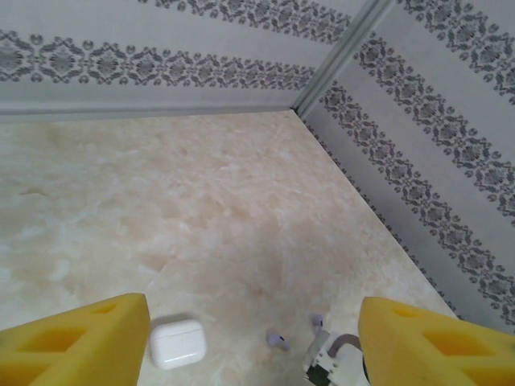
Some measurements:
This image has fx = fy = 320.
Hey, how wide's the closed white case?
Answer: 58 millimetres
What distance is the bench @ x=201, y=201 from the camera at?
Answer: 486 millimetres
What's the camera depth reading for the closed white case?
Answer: 332 millimetres
